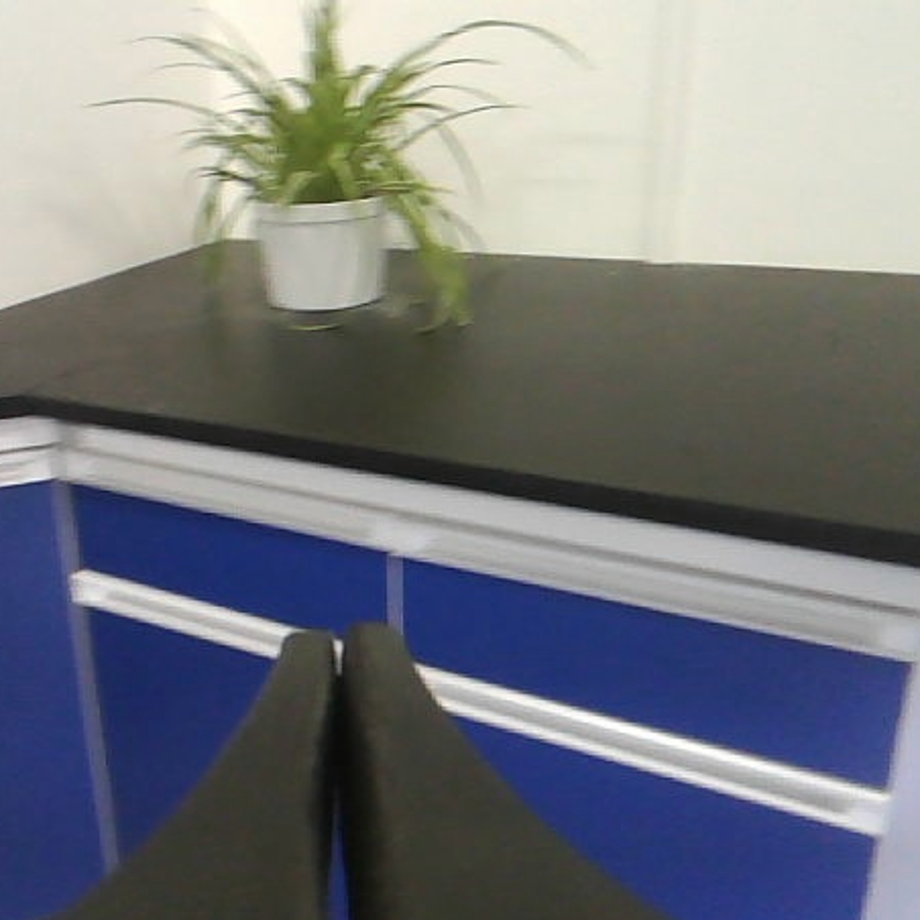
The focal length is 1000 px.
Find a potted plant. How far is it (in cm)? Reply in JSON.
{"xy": [312, 147], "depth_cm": 116.0}
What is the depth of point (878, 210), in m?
1.220
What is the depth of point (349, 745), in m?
0.104
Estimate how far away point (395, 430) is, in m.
0.836
